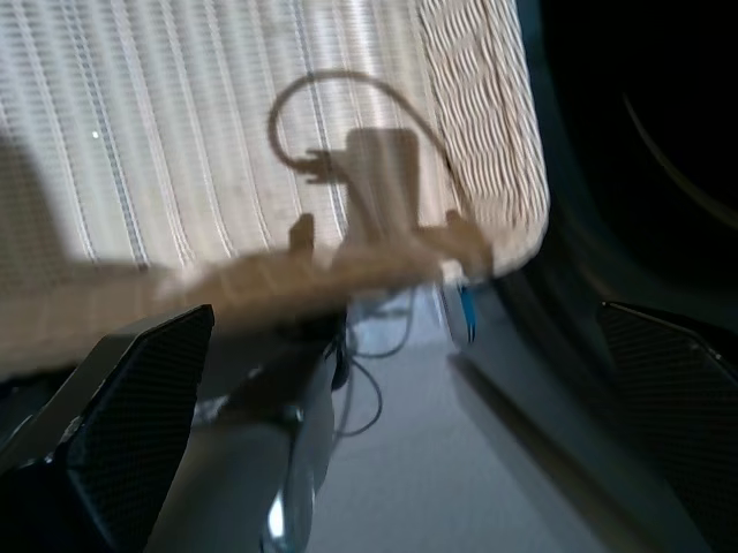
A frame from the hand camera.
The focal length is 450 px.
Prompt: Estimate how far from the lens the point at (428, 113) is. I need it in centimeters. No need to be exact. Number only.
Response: 31

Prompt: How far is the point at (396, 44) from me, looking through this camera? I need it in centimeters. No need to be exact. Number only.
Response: 31

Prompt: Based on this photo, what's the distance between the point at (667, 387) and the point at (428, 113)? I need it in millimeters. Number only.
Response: 262

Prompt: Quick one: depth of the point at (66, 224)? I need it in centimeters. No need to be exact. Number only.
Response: 27

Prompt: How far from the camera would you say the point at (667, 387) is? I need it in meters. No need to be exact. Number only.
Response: 0.08

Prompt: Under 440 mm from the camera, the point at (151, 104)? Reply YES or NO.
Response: YES.

